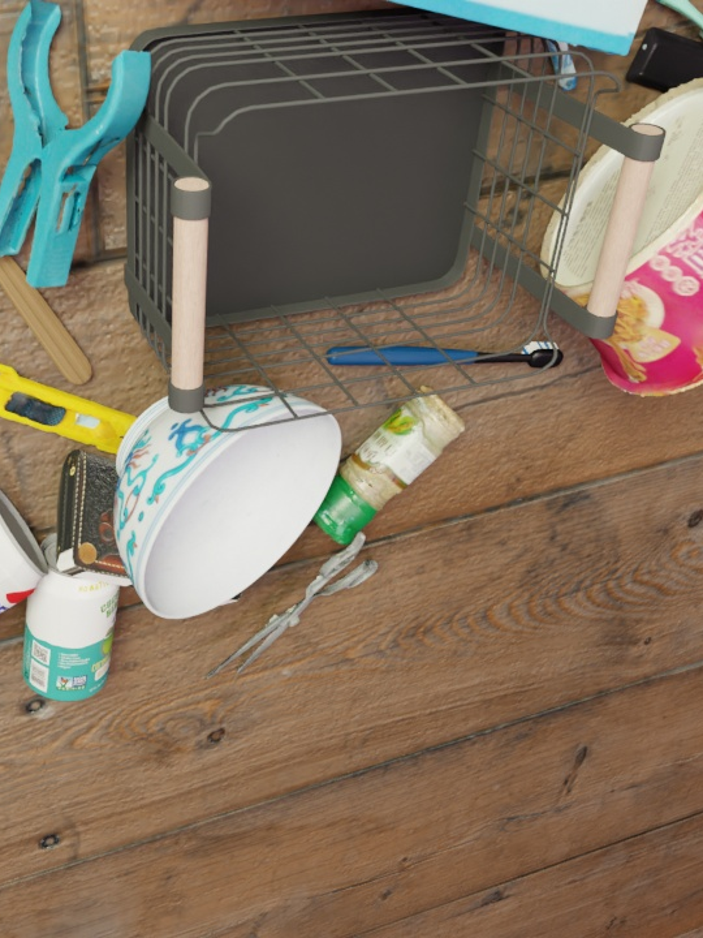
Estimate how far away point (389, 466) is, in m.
0.74
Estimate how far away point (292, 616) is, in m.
0.79
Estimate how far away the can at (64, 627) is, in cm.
73.1
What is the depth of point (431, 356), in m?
0.74
